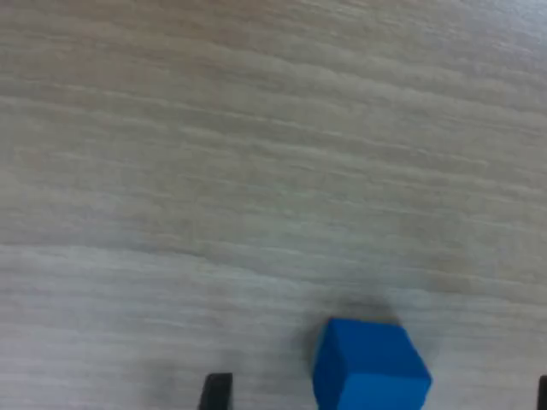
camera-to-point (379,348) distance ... 15.5 cm
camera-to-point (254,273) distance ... 15.7 cm
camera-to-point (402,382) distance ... 14.6 cm
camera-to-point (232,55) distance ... 13.1 cm
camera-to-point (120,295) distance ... 15.5 cm
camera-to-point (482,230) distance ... 15.9 cm
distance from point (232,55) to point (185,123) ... 2.1 cm
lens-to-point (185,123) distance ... 13.7 cm
